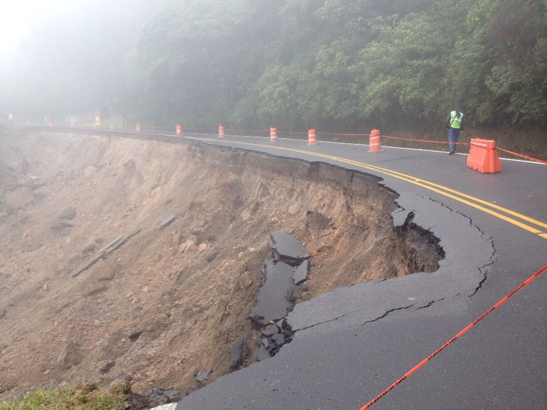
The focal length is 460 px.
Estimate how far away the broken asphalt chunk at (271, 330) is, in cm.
541.6
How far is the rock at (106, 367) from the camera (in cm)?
901.6
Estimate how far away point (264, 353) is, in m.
4.930
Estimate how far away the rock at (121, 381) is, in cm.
723.4
